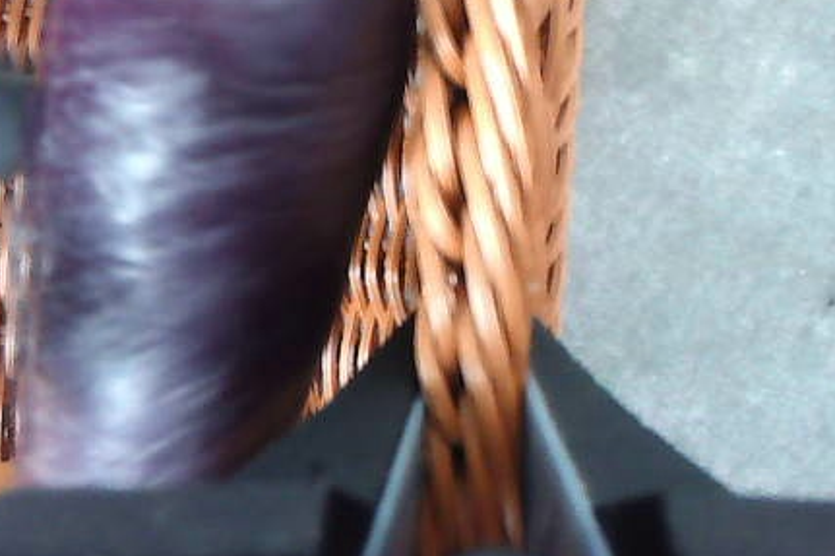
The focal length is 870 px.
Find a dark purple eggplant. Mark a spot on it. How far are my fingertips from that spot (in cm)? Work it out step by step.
Where the fingertips would meet: pixel (481, 324), depth ≈ 13.4 cm
Dark purple eggplant: pixel (231, 24), depth ≈ 10.3 cm
Ahead = object depth - fingertip depth = 10.3 - 13.4 = -3.1 cm
Right of the fingertips ≈ -2.9 cm
Down from the fingertips ≈ -4.1 cm
Distance = sqrt(ahead^2 + right^2 + down^2) = sqrt((-3.1)^2 + (-2.9)^2 + (-4.1)^2) = 5.9 cm
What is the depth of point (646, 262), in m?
0.24
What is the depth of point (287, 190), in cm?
10.9
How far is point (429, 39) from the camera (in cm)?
9.8
